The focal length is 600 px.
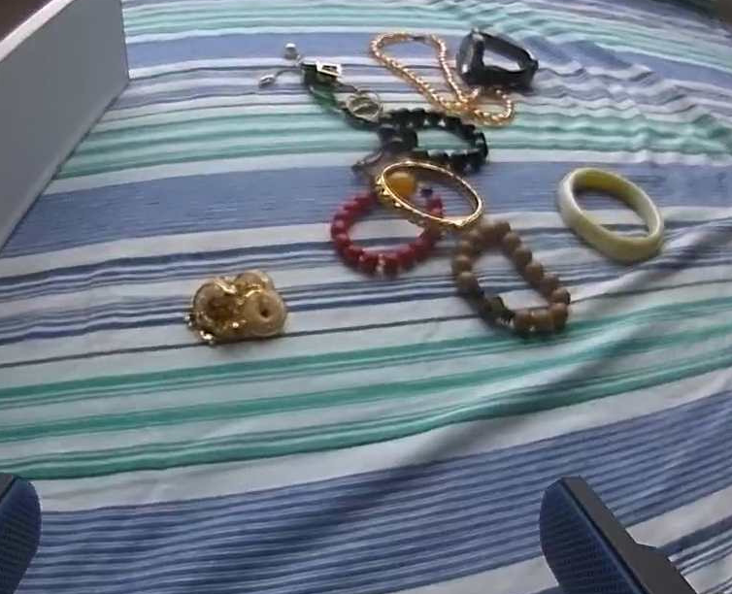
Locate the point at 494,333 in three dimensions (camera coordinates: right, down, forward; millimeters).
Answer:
(67, 18, 304)

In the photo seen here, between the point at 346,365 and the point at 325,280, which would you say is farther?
the point at 325,280

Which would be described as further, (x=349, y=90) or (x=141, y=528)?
(x=349, y=90)

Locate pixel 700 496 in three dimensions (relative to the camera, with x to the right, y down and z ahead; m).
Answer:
(0.170, 0.096, 0.254)

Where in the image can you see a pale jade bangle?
(611, 214)

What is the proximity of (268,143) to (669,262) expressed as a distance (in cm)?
27.4

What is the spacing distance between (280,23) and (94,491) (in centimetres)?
44.5

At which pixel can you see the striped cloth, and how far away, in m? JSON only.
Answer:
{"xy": [292, 444], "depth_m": 0.248}

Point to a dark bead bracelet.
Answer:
[432, 133]

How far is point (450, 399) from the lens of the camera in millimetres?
273

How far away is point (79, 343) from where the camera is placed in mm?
263

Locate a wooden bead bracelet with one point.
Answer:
(508, 276)

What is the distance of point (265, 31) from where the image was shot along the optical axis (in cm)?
49.6

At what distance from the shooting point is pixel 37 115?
0.988 ft

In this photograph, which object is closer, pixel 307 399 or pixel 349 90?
pixel 307 399

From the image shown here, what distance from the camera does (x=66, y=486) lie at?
215mm

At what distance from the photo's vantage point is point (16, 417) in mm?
231

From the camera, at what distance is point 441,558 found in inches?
8.77

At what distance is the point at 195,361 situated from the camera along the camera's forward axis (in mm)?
267

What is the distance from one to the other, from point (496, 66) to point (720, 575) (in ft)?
1.392

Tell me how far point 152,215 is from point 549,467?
249 millimetres

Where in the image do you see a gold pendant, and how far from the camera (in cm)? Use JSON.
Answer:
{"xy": [237, 306], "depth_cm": 27.9}

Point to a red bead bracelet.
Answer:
[382,236]
